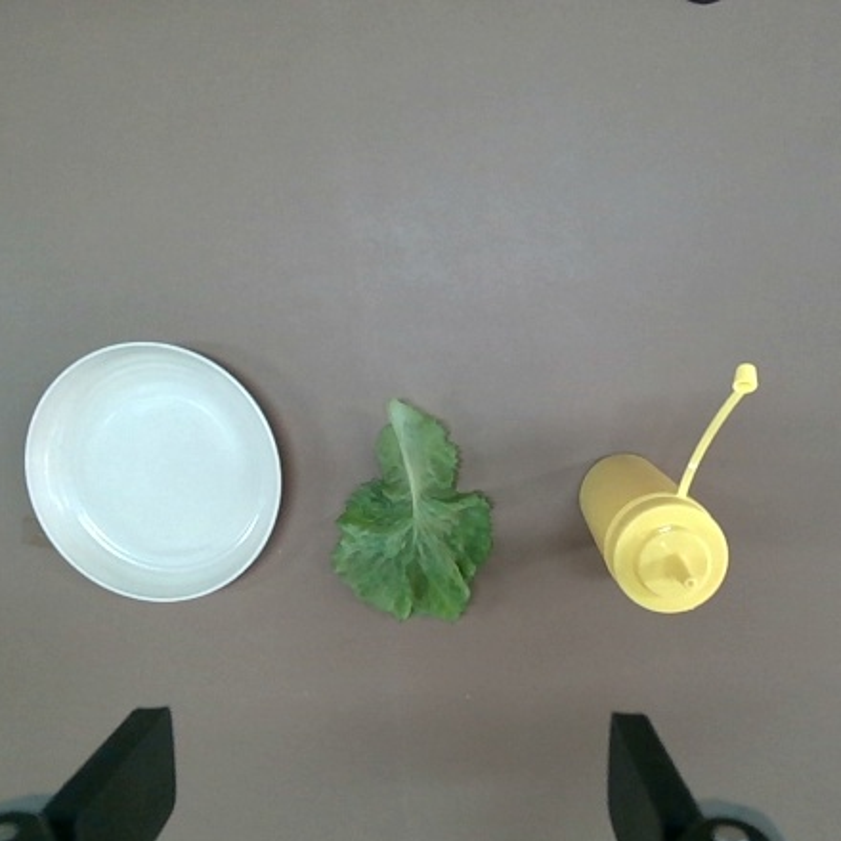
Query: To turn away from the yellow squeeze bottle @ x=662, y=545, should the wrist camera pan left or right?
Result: left
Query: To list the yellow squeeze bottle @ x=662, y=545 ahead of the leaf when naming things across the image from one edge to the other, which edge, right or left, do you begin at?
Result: right
